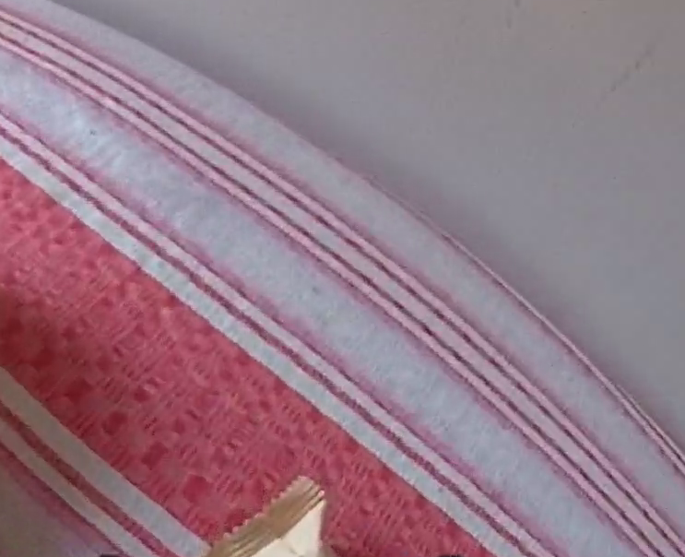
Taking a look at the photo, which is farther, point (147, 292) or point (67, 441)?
point (147, 292)

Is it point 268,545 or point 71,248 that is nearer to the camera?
point 268,545

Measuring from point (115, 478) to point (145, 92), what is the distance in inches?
6.25

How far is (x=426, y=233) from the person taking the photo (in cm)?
22.9

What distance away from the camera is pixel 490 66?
19.3cm

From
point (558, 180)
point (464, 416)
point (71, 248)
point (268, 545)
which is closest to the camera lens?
point (268, 545)

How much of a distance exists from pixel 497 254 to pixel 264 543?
16.3 cm

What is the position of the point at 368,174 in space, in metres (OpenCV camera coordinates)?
(0.012, -0.046, 0.245)

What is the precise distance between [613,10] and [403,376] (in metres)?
0.145

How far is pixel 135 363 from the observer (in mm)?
147

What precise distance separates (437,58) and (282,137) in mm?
71

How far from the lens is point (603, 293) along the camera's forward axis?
22.0 centimetres

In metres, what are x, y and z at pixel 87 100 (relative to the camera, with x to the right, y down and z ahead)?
(-0.097, -0.076, 0.202)

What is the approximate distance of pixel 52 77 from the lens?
0.670ft

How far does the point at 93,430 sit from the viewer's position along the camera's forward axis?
13.1 centimetres

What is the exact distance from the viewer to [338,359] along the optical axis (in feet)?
0.575

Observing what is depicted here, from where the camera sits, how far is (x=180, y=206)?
18.6cm

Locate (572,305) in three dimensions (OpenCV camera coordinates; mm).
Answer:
(100, 7, 231)

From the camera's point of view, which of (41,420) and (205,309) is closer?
(41,420)

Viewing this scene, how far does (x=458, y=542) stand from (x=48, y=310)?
0.140 meters

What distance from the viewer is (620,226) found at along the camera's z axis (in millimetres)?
200

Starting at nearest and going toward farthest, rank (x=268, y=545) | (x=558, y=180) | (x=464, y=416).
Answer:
(x=268, y=545), (x=464, y=416), (x=558, y=180)

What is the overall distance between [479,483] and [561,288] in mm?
99
